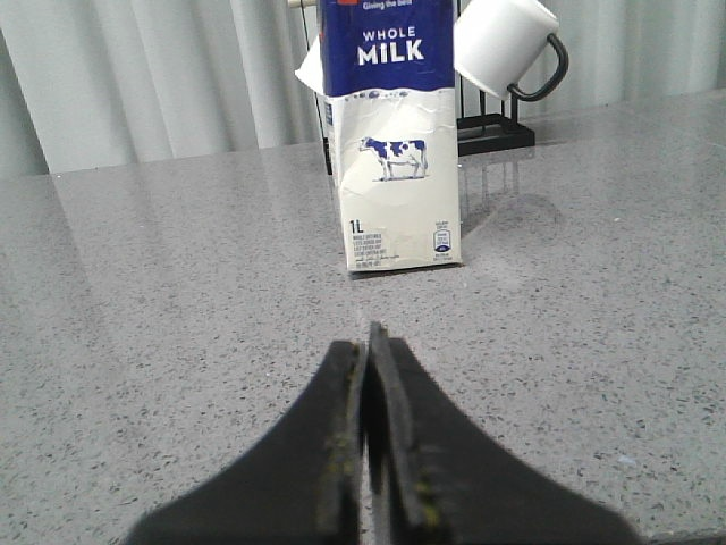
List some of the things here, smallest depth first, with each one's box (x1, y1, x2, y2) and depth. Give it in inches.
1. milk carton: [319, 0, 461, 271]; 12.2 in
2. white mug: [454, 0, 568, 101]; 21.0 in

